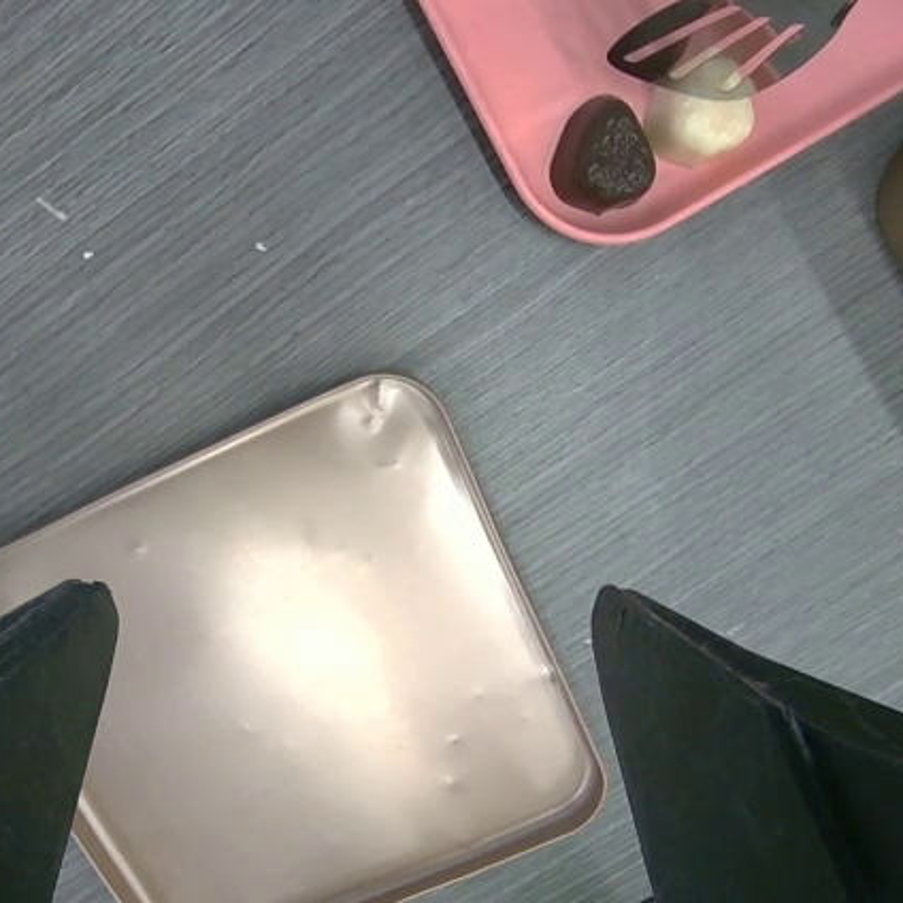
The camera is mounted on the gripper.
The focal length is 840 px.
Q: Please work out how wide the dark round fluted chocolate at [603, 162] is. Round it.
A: 3 cm.
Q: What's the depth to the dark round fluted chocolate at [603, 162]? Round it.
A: 25 cm.
